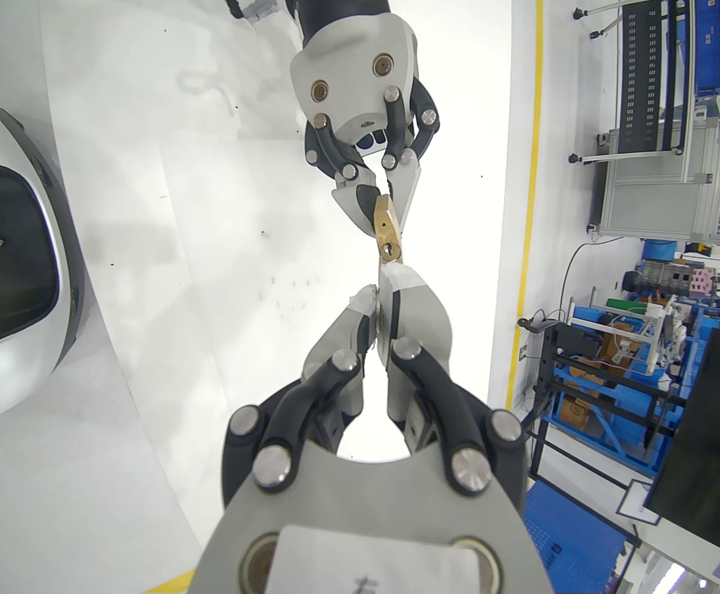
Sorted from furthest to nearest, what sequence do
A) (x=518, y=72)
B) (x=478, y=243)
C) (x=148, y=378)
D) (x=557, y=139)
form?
(x=557, y=139)
(x=518, y=72)
(x=478, y=243)
(x=148, y=378)

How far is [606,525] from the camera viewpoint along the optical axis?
2.225 metres

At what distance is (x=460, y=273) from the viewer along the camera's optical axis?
0.477 m

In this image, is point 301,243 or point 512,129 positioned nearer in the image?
point 301,243

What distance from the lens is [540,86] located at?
5.832ft

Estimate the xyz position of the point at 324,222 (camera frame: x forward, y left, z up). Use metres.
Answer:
(0.316, 0.044, 0.078)

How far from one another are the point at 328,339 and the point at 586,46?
139.35 inches

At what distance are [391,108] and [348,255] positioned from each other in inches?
8.25

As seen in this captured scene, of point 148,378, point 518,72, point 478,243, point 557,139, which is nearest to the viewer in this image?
point 148,378

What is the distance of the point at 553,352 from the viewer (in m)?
2.138

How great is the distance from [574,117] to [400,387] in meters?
3.084

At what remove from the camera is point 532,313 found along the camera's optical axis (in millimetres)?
2257

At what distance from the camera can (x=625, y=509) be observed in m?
1.884

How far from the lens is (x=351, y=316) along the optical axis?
0.107 metres

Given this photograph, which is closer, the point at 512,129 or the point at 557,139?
the point at 512,129

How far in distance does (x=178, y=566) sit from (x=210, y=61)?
1774mm

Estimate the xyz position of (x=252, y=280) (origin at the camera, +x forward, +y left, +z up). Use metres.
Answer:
(0.287, 0.118, 0.009)

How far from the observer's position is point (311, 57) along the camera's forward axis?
0.148m

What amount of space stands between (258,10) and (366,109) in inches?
4.34

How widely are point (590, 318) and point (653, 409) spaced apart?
43.59 inches

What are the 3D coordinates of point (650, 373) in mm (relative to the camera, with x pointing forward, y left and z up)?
(2204, -2545, -744)

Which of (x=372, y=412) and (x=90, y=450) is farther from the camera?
(x=90, y=450)

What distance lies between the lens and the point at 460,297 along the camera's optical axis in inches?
19.29
